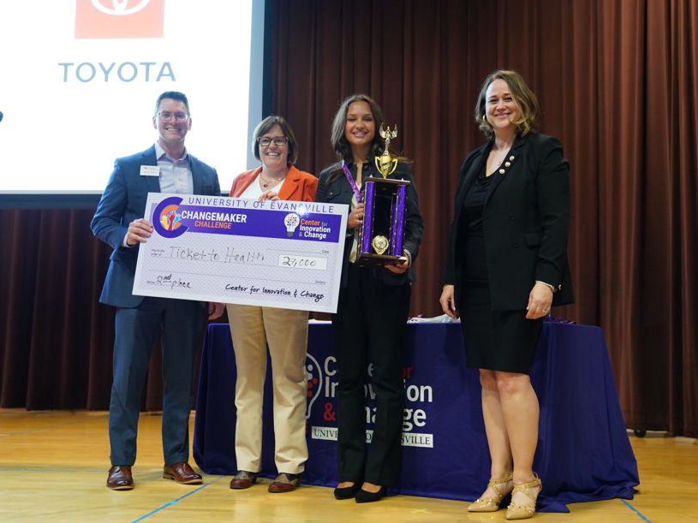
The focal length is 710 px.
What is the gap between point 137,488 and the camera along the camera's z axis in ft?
9.01

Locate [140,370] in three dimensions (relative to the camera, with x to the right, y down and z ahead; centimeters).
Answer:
(-85, 44, 286)

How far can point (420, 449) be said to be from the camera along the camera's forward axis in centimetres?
274

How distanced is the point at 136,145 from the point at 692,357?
3.61 meters

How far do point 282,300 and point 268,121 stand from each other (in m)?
0.76

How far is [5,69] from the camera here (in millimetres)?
4090

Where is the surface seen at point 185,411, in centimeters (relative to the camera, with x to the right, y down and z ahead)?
(-67, 62, 291)

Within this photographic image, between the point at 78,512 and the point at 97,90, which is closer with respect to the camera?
the point at 78,512

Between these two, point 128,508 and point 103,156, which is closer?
point 128,508

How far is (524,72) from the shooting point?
17.9 feet

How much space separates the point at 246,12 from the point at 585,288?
117 inches

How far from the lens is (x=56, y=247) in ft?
19.4

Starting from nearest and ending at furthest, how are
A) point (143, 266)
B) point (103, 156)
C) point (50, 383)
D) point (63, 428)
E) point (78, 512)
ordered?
point (78, 512) → point (143, 266) → point (103, 156) → point (63, 428) → point (50, 383)

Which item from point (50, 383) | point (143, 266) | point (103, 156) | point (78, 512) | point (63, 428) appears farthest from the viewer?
point (50, 383)

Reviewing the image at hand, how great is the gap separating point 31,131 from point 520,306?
121 inches

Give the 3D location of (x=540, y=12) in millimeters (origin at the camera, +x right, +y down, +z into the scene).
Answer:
(1471, -1911, 5454)

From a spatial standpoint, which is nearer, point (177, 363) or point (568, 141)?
point (177, 363)

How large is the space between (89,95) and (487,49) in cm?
310

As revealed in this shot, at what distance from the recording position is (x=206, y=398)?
3.21 meters

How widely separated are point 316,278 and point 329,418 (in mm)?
661

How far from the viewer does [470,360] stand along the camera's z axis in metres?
2.47

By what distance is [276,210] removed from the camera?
2716mm

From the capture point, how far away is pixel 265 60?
420 centimetres
